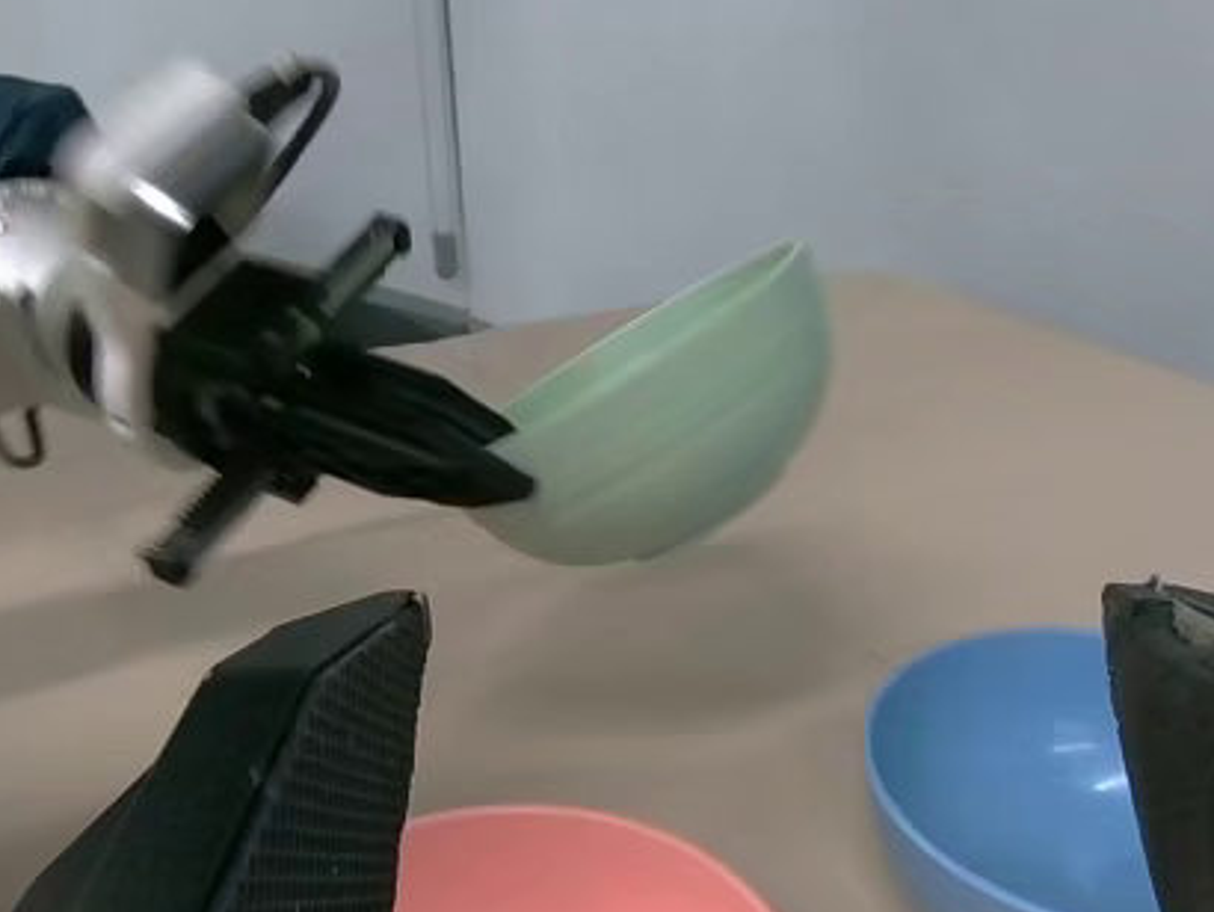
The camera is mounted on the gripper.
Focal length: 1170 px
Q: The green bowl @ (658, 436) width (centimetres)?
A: 7.0 centimetres
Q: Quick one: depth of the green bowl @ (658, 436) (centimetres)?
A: 34.9 centimetres
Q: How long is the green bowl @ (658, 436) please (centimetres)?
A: 12.4 centimetres
